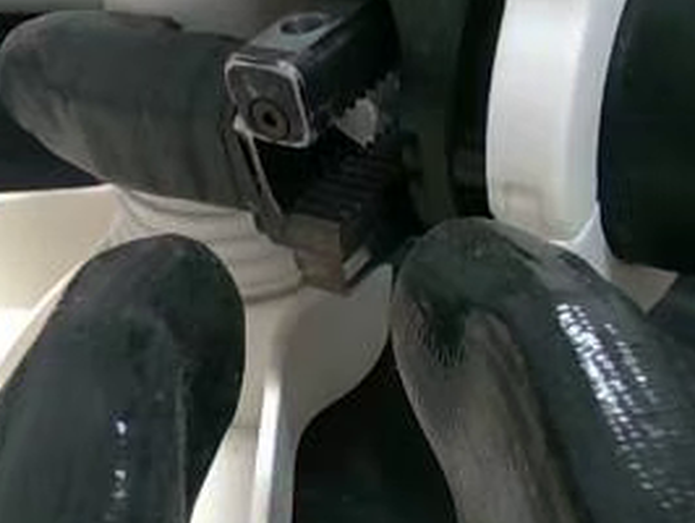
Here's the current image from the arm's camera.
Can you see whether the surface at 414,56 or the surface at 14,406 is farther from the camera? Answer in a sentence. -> Of the surface at 414,56 and the surface at 14,406, the one farther from the camera is the surface at 414,56.
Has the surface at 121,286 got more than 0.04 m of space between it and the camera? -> yes
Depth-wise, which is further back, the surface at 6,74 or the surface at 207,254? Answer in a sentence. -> Depth comparison of the surface at 6,74 and the surface at 207,254: the farther is the surface at 6,74.
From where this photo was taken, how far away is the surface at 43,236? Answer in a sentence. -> The range from the camera to the surface at 43,236 is 0.224 m.
